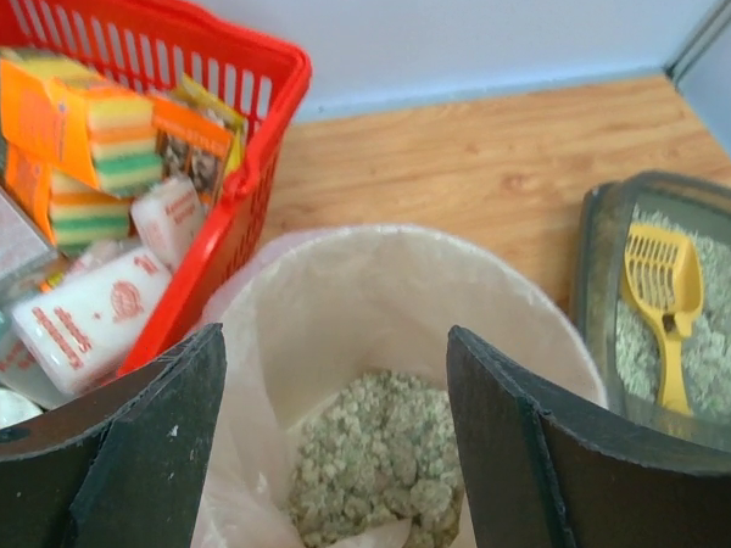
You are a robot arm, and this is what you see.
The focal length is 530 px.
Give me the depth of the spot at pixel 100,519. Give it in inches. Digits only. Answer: 2.7
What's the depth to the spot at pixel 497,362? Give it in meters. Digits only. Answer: 0.115
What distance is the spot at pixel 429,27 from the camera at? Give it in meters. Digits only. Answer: 0.665
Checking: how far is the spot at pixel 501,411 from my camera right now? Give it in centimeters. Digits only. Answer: 10.1
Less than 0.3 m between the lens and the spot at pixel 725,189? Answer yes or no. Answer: no
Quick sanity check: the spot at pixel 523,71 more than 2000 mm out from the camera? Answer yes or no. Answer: no
